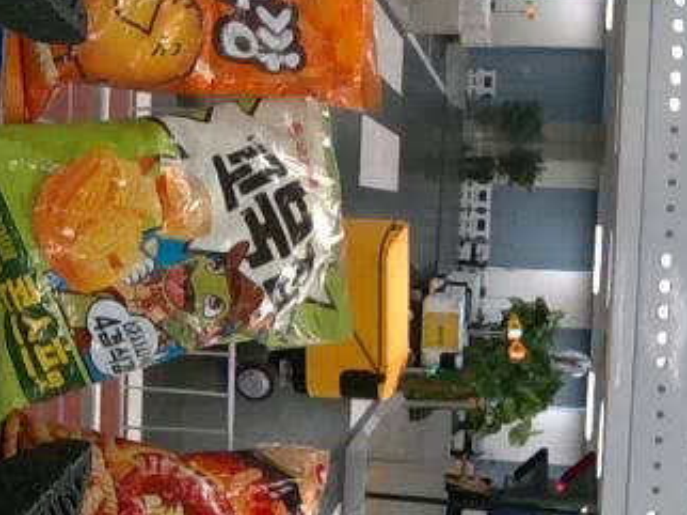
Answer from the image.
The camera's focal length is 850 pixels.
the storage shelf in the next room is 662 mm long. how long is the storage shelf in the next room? it's 662 mm long.
Please estimate how far the point at (376, 355) lies from the green-and-white bag seen at (152, 244). Answer in mm. Digits only. 3060
How far is the point at (188, 135) away from the point at (173, 477), in mm? Digits only. 198
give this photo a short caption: snack bags in a bright indoor space
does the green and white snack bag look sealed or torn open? it looks sealed and puffed up.
From this vantage point, how far off is the green-and-white bag seen at (152, 244), in mm? Digits only. 467
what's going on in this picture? it's a sideways view of a few colorful snack bags up close, with a yellow bin-like object, leafy plants and a large indoor room behind them.
Now find how far the point at (75, 246) is from the point at (41, 434). Answer in mm. Digits only. 119
